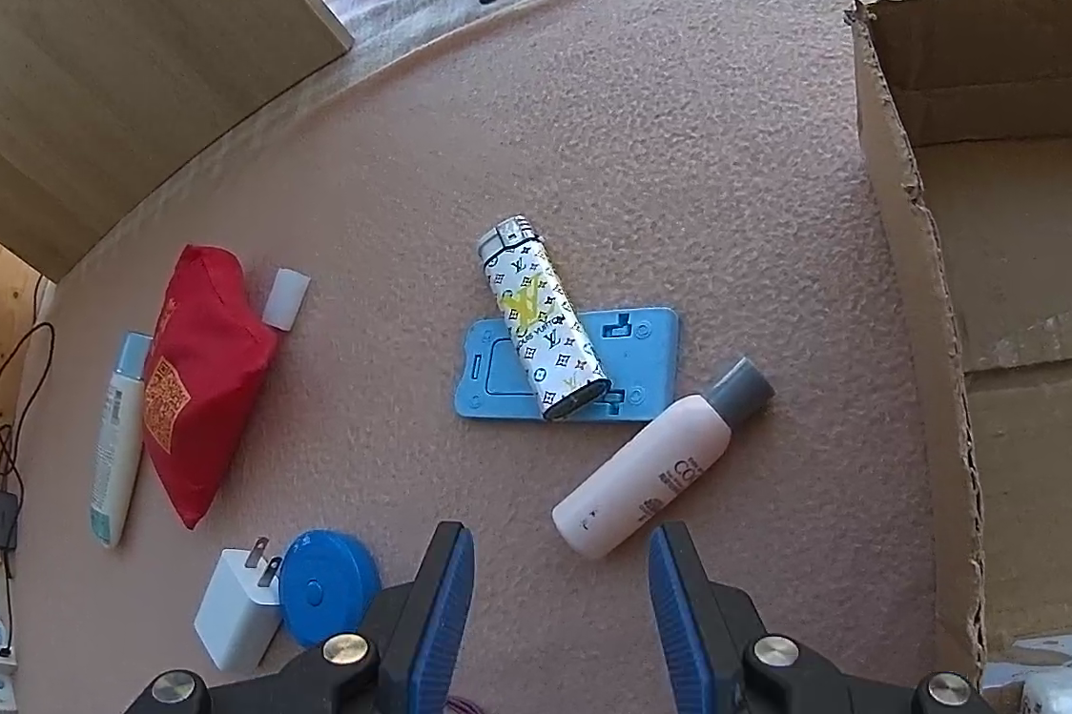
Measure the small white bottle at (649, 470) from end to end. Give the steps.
Physical size: about 7.1 cm
Edge pixels: (567, 542), (761, 373)
Size in pixels = sqrt((761 - 567)^2 + (542 - 373)^2) = 257 px
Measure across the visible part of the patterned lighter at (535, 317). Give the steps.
Physical size: about 2.2 cm
Edge pixels: (509, 329), (570, 302)
Size in pixels = sqrt((570 - 509)^2 + (329 - 302)^2) = 67 px
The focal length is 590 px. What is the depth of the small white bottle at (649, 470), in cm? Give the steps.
Depth = focal length * physical size / size in pixels = 590 * 7.1 / 257 = 16.3 cm
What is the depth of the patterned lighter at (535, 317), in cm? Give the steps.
Depth = focal length * physical size / size in pixels = 590 * 2.2 / 67 = 19.4 cm
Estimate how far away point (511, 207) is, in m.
0.227
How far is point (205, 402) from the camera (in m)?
0.225
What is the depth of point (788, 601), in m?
0.149
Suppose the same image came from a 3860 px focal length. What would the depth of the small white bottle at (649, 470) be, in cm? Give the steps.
Depth = focal length * physical size / size in pixels = 3860 * 7.1 / 257 = 106.6 cm
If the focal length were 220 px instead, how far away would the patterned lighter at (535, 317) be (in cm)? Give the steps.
Depth = focal length * physical size / size in pixels = 220 * 2.2 / 67 = 7.2 cm
